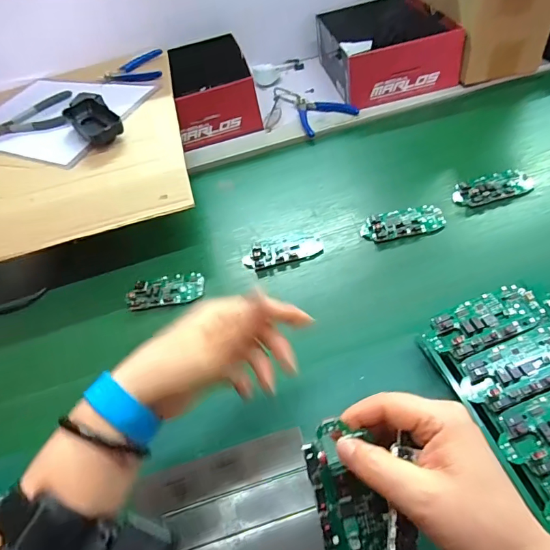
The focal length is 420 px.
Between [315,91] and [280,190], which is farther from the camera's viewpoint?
[315,91]

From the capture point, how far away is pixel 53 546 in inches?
8.82

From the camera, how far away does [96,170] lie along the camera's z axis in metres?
0.551

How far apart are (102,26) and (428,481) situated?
38.42 inches

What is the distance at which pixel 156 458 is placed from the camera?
37.7 centimetres

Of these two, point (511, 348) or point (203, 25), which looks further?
point (203, 25)

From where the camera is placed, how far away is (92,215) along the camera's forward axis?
0.516 m

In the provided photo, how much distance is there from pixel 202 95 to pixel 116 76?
0.172 metres

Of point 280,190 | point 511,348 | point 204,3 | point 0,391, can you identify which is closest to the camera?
point 511,348

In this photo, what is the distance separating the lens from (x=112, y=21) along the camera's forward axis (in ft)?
2.781

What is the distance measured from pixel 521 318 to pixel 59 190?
54.3cm

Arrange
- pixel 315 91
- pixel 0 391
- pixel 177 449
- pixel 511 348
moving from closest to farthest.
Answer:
pixel 511 348 → pixel 177 449 → pixel 0 391 → pixel 315 91

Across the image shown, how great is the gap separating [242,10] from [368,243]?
2.121 ft

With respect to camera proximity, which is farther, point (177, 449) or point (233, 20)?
point (233, 20)

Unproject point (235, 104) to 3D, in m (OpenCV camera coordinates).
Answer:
(-0.064, -0.277, 0.676)

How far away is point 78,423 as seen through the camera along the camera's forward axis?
0.260 m

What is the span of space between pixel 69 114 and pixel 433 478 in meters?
0.639

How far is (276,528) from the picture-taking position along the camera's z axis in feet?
1.042

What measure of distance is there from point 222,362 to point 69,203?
0.365 meters

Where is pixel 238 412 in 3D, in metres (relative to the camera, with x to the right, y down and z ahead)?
(-0.037, 0.140, 0.424)

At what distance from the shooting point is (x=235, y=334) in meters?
0.276

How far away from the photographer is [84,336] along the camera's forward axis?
1.907 ft

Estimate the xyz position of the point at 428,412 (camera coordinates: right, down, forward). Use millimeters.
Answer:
(90, 80, 244)
